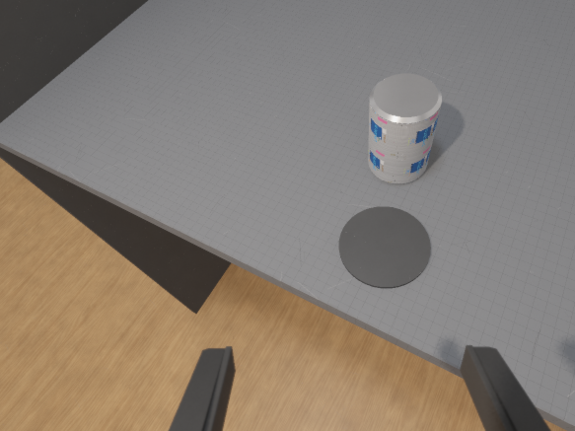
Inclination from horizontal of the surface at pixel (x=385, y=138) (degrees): 90
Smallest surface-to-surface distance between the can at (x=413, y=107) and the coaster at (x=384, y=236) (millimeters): 34
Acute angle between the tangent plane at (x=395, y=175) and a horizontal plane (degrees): 90
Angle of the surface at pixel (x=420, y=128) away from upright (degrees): 0
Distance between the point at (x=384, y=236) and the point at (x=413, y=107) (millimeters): 141
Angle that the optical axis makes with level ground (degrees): 57
